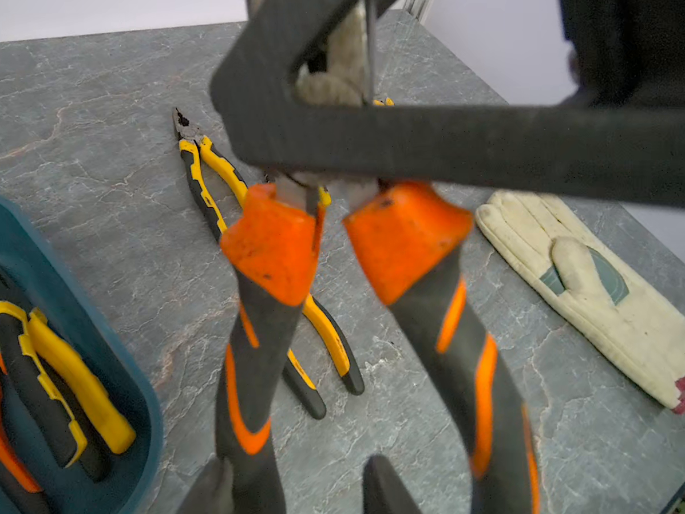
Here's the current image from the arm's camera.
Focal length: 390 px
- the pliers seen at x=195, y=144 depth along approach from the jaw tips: 13.8 in
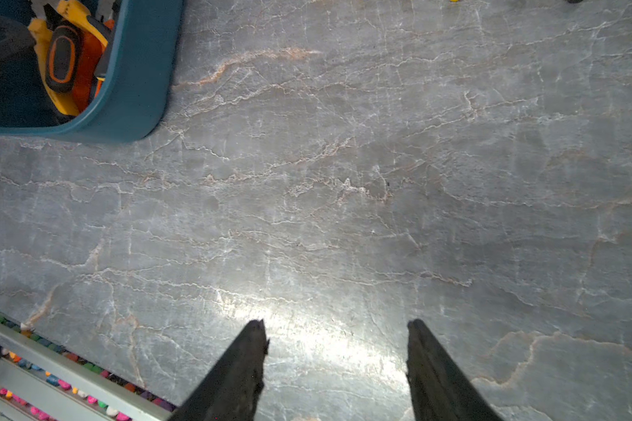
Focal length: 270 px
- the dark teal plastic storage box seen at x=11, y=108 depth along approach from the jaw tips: 7.3 in
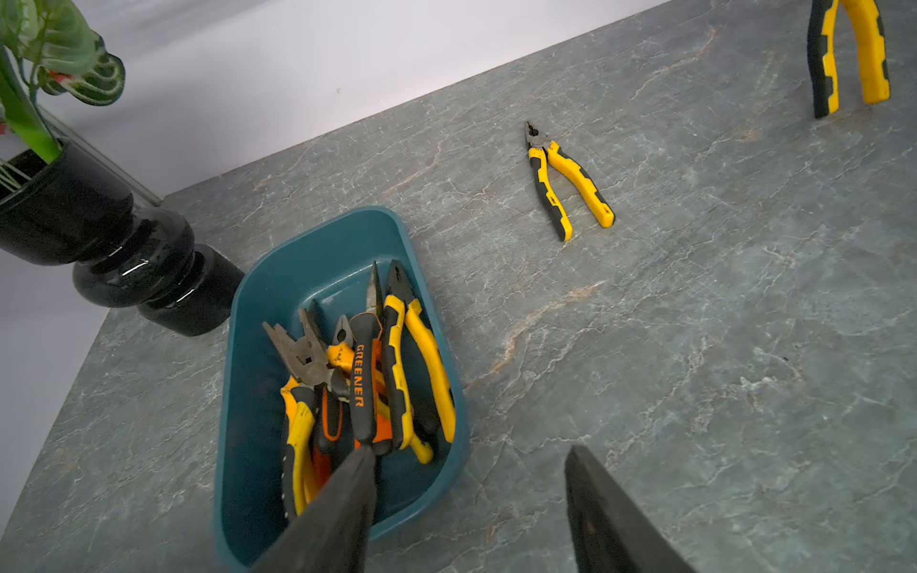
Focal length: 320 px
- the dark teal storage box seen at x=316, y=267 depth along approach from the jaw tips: 9.6 in
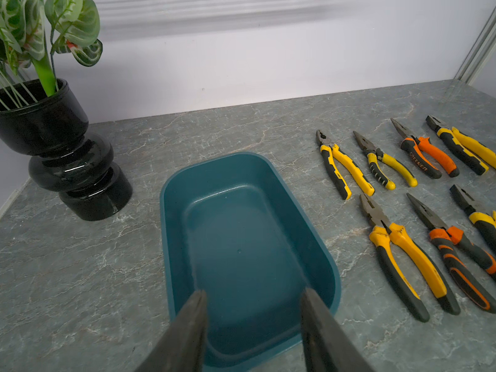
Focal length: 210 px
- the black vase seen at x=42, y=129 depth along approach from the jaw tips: 7.3 in
